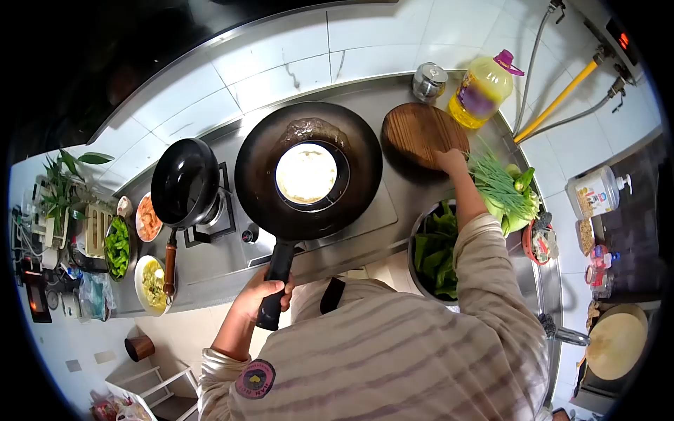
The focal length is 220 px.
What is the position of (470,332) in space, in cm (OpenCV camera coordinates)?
(14.0, 13.2, 17.8)

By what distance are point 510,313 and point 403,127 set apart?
1.986ft

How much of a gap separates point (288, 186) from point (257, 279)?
196mm

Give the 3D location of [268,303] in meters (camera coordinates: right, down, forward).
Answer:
(-0.118, 0.147, 0.312)

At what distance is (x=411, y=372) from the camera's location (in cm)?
16.5

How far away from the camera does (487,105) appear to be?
0.55 meters

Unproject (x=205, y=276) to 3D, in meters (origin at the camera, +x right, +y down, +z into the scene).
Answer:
(-0.477, 0.226, 0.623)

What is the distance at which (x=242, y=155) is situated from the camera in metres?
0.45

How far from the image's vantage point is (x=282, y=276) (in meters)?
0.34

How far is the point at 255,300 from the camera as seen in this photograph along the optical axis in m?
0.31

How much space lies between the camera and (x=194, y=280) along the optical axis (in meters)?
0.60

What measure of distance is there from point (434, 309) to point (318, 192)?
0.993ft

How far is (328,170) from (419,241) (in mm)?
261

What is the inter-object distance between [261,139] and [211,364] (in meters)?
0.50

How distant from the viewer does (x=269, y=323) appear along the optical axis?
0.29 m

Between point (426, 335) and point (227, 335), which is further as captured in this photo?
point (227, 335)

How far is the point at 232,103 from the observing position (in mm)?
663

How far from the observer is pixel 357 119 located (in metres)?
0.46

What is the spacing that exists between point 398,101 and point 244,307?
84.1 cm
